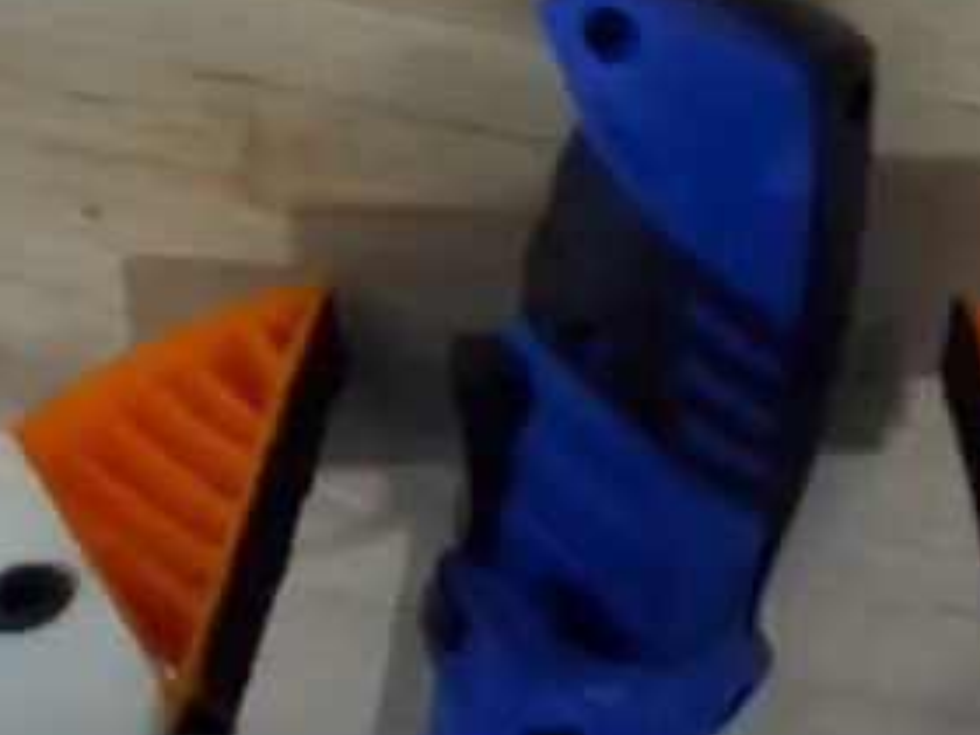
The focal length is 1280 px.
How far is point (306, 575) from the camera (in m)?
0.226
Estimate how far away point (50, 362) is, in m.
0.207
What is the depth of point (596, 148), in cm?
16.5
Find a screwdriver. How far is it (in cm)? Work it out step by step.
Location: (656, 372)
Opposite edges: (459, 400), (807, 482)
Size in pixels = √((807 − 459)² + (482 − 400)²) = 358 px
Real size ≈ 5.2 cm
Distance from the camera = focal length × real size ÷ size in pixels = 1280 × 5.2 ÷ 358 = 18.6 cm
